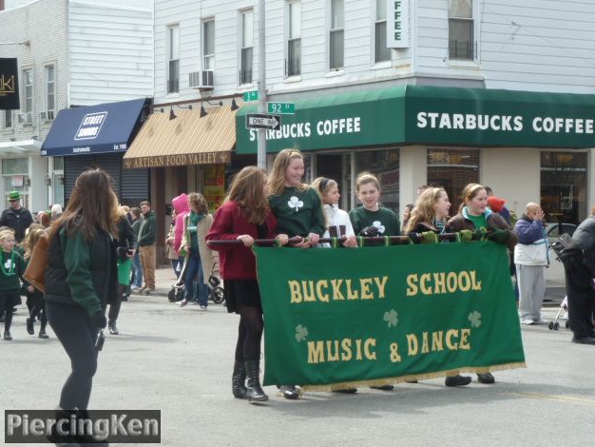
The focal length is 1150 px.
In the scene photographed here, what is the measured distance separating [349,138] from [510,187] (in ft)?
11.8

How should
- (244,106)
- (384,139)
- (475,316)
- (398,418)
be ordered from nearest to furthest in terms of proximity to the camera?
(398,418), (475,316), (384,139), (244,106)

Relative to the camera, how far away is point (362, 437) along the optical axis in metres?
7.94

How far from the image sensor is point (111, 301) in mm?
7841

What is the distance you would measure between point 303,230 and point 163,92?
71.1ft

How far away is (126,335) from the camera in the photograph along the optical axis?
15.3 metres

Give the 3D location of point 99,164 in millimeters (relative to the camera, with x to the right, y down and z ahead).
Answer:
(-5733, -1718, 33417)

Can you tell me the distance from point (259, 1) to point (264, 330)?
14.7m

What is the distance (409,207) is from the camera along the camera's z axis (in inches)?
696

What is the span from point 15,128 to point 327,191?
29.3m

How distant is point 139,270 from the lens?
24270 millimetres

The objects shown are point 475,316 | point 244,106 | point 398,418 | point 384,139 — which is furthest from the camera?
point 244,106

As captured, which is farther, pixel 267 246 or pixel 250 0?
pixel 250 0

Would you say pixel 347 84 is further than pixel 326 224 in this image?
Yes

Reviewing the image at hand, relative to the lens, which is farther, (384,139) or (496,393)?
(384,139)

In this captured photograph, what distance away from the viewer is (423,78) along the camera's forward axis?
22.8m

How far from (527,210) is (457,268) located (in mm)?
6973

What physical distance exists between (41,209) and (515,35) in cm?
1886

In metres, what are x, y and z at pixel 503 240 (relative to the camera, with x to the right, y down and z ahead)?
(1.89, 0.15, 10.58)

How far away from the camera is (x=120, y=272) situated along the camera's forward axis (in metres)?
16.2

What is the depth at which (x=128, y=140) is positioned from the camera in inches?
1212

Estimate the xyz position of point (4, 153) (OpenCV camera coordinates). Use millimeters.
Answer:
(-9775, -2329, 38518)

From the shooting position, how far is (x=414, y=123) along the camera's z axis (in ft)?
72.9
